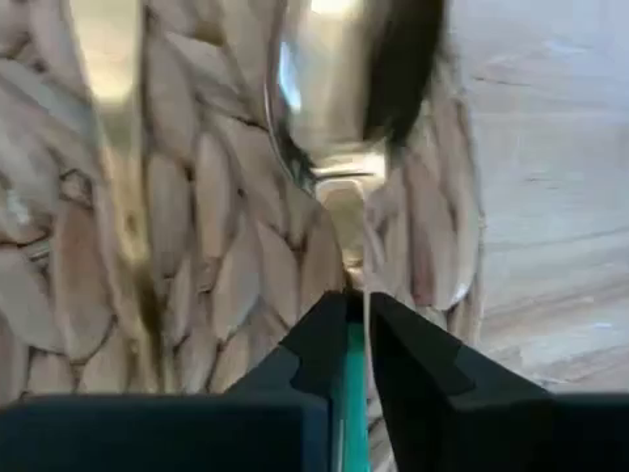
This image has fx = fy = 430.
further back: the surface at column 342, row 214 or the surface at column 627, row 216	The surface at column 627, row 216
estimated depth of the surface at column 564, row 138	6.1 inches
closer: the surface at column 178, row 290 or the surface at column 544, row 270	The surface at column 178, row 290
Distance (the surface at column 178, row 290, the surface at column 627, row 216)	7.2 inches
the surface at column 312, row 443 range from camera	1.4 inches
